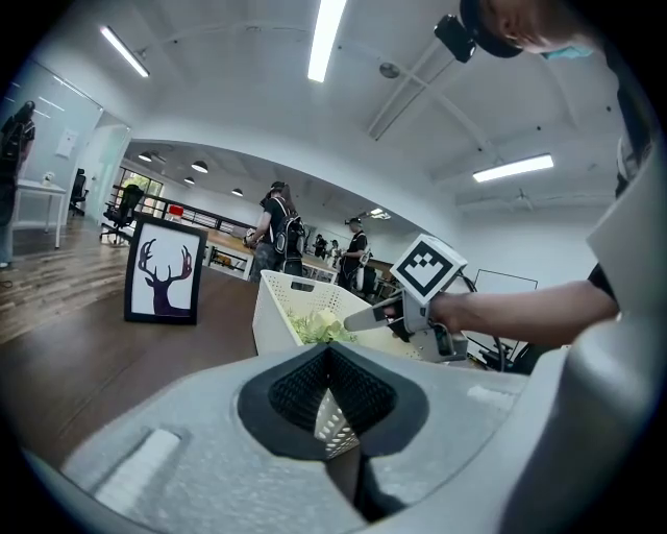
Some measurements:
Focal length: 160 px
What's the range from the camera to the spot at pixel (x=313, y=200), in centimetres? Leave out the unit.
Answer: 488.4
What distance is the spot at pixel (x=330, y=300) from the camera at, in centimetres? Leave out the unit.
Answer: 47.9
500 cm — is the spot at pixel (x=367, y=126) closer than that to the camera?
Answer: Yes.
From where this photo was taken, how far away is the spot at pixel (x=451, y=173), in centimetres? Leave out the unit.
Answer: 235.9
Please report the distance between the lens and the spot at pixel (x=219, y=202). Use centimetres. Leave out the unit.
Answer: 408.7
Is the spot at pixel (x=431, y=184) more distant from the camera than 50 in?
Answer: Yes.
